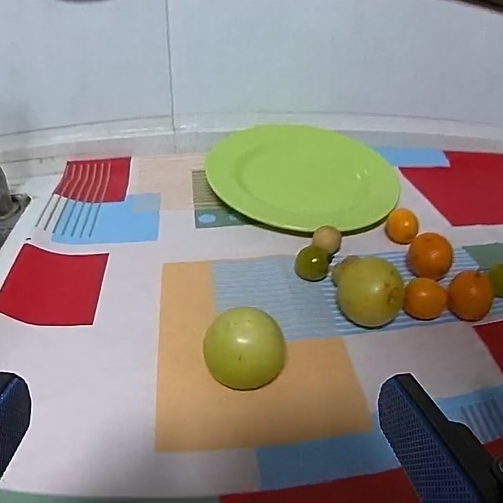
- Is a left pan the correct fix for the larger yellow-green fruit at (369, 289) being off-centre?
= no
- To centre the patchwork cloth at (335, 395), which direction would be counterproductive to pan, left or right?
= left
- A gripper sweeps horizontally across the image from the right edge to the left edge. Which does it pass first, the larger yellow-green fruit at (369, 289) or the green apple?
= the larger yellow-green fruit
